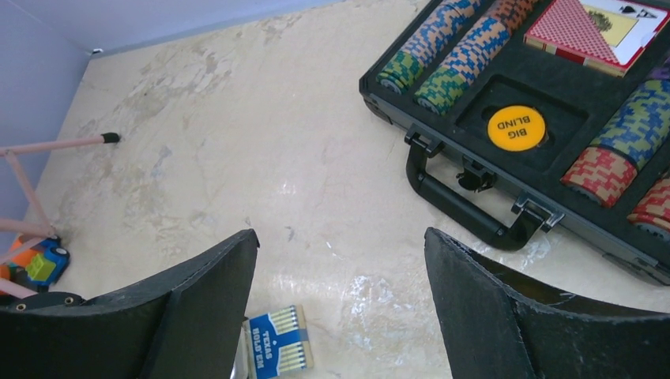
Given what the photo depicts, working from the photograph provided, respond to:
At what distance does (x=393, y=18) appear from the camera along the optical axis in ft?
1.558

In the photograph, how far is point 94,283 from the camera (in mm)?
539

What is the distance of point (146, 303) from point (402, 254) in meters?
0.319

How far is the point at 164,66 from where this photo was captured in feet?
2.151

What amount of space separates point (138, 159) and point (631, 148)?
665 mm

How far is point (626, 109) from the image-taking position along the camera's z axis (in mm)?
265

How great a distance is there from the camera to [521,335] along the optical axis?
0.070 m

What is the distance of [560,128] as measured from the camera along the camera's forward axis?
0.301 meters

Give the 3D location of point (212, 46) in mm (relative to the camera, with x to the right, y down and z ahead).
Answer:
(-234, -266, 616)

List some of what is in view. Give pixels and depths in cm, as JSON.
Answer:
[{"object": "open black foam-lined briefcase", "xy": [474, 98], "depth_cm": 32.9}]

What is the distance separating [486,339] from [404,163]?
0.322m

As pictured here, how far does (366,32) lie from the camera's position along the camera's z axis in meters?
0.485

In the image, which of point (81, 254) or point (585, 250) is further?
point (81, 254)

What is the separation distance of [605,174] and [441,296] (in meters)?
0.210

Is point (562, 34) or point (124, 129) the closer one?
point (562, 34)

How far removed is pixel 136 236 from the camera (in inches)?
21.05

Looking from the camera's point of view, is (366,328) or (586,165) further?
(366,328)

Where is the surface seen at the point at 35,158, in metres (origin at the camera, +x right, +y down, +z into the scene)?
(-0.647, -0.076, 0.716)
